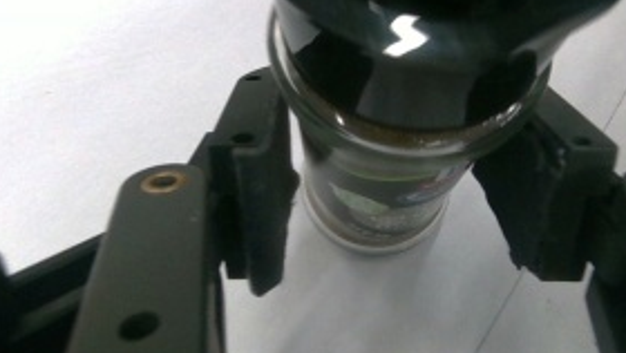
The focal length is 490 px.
Q1. Depth to the jar seen at 374,186, please. Use metres. Leave out the unit. Write not visible for anything that's not in the picture.
A1. 0.071

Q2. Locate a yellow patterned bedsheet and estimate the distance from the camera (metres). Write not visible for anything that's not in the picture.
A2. not visible

